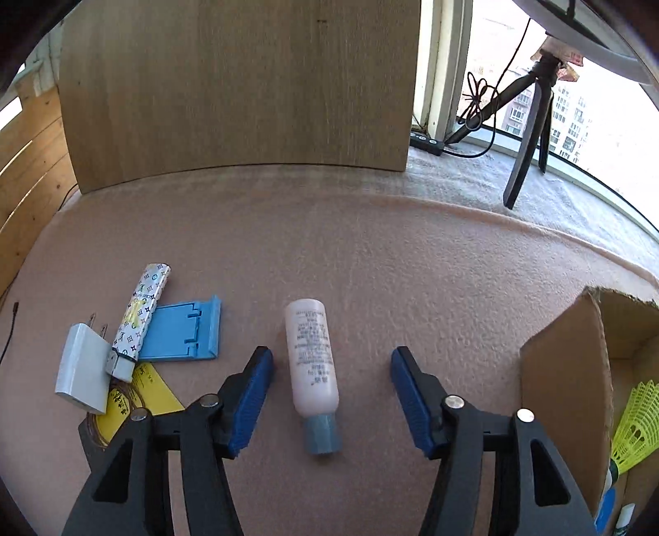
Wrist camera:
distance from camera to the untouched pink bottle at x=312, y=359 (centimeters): 11.2
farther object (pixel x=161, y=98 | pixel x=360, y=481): pixel x=161, y=98
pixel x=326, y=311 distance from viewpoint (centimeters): 14.5
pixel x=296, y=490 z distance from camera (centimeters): 9.0
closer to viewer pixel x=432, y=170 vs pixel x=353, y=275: pixel x=353, y=275
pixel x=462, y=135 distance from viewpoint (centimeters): 25.7
